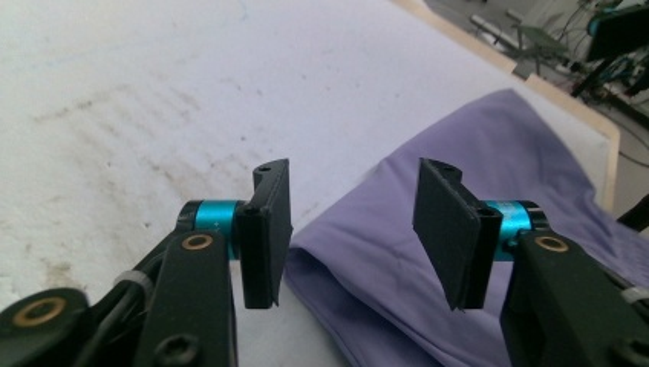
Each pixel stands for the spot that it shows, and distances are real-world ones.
Question: The spot at (x=475, y=283) from the spot at (x=306, y=95), distance? A rough figure will do.
Answer: The distance is about 7 inches.

Question: Distance of the spot at (x=60, y=268) relative to the spot at (x=357, y=217)? A rough figure will do.
Answer: That's roughly 5 inches.

Question: In this picture, how far from the camera is the spot at (x=146, y=37)? A rough figure will do.
Answer: The camera is 9 inches from the spot at (x=146, y=37).

Question: Depth to the spot at (x=306, y=95), please. A rough figure will do.
Answer: Around 9 inches.

Question: Estimate the real-world distance between the spot at (x=107, y=28) and the spot at (x=146, y=37). A rough figure will do.
Answer: I'd say 1 inch.

Question: What's the range from the camera to the spot at (x=469, y=274)? A rough figure will do.
Answer: About 3 inches.

Question: At what distance from the camera does the spot at (x=357, y=217) appear? A rough figure will do.
Answer: I'd estimate 7 inches.

Question: Is the spot at (x=107, y=28) located more distant from the camera compared to the spot at (x=60, y=268)? Write 1 for yes and 0 for no.
Answer: 1

